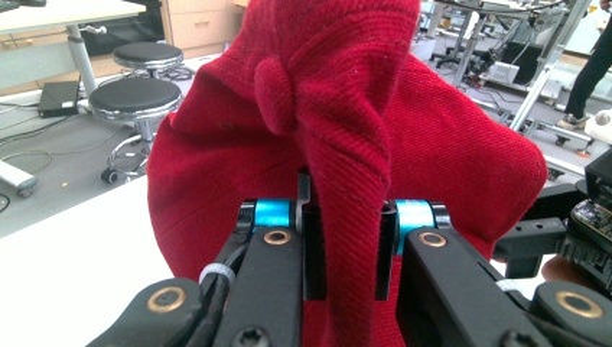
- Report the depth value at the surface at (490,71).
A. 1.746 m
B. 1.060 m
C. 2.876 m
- C
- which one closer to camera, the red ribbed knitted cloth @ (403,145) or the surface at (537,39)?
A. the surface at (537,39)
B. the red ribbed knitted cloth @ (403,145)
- B
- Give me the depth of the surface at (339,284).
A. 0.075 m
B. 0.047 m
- A
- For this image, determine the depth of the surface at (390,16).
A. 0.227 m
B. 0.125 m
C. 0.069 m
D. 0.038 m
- C
